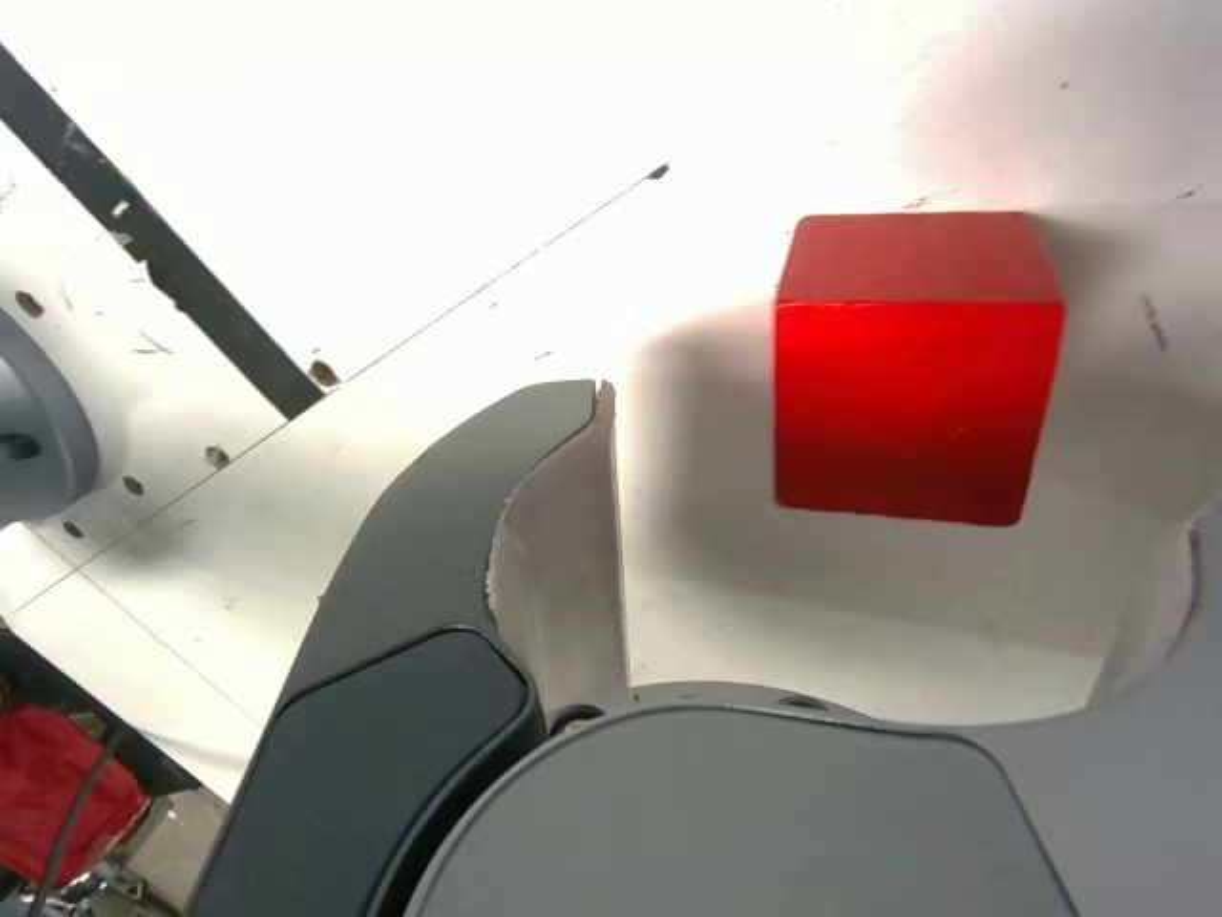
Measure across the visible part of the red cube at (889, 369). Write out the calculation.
Real span ≈ 3.7 cm
Edges: (774, 369), (1056, 369)
Span in pixels = 1056 − 774 = 282 px
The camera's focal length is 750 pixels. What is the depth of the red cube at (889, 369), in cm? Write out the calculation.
Depth = focal length × real span ÷ span in pixels = 750 × 3.7 ÷ 282 = 9.8 cm
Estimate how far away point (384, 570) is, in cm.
8.2
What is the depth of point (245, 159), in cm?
17.3
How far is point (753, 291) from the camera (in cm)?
15.5
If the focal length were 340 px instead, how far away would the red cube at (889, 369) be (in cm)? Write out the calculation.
Depth = focal length × real span ÷ span in pixels = 340 × 3.7 ÷ 282 = 4.5 cm
